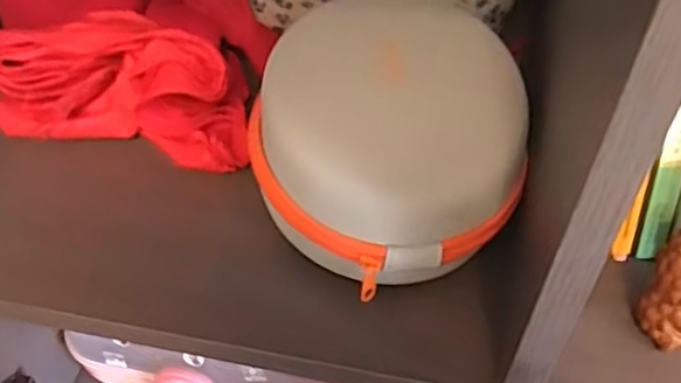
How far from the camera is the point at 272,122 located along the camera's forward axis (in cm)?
40.0

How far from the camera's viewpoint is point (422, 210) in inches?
13.89

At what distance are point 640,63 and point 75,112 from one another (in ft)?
1.14

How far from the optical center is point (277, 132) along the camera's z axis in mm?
395

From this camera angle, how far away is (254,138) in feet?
1.37

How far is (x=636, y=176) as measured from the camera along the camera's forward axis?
25.6cm

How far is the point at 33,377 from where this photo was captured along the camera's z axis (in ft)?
2.04

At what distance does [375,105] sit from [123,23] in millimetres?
194

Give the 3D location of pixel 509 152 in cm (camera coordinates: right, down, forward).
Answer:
(8.0, -1.7, 37.2)

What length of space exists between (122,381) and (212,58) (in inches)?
14.03

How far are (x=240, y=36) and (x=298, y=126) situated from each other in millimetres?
162

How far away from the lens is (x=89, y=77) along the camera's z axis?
0.46 meters

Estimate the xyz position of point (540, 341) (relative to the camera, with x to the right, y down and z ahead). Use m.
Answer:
(0.086, 0.067, 0.324)

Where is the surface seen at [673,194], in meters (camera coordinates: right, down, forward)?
(0.168, 0.004, 0.399)

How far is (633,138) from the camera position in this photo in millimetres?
247

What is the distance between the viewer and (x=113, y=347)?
650mm
